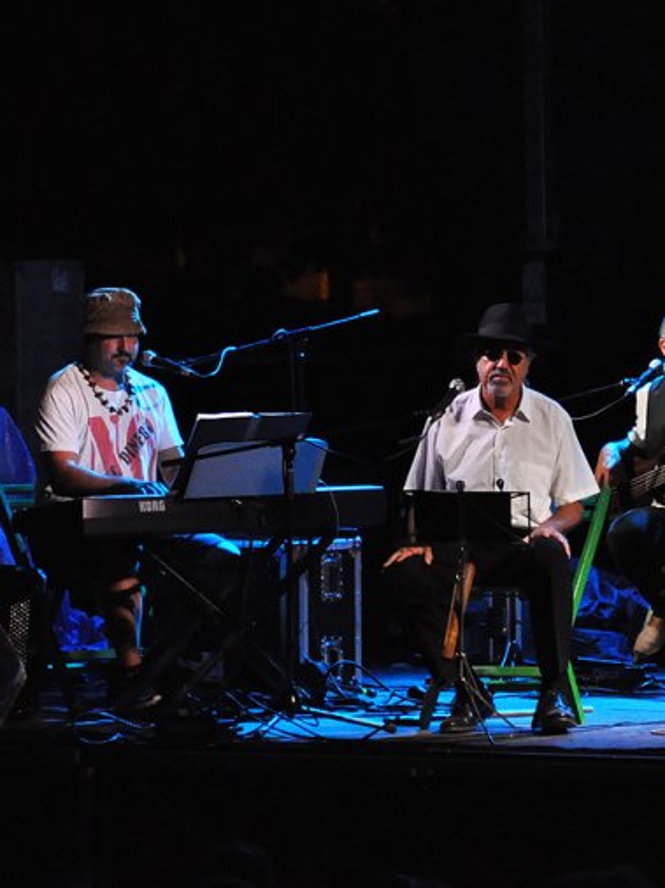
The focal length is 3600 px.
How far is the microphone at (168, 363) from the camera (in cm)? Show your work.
Opposite edges: (137, 357), (198, 372)
Physical size across the line of sight ≈ 23.7 cm
Size in pixels = sqrt((198 - 137)^2 + (372 - 357)^2) = 63 px
Distance = focal length * physical size / size in pixels = 3600 * 23.7 / 63 = 1354.3 cm
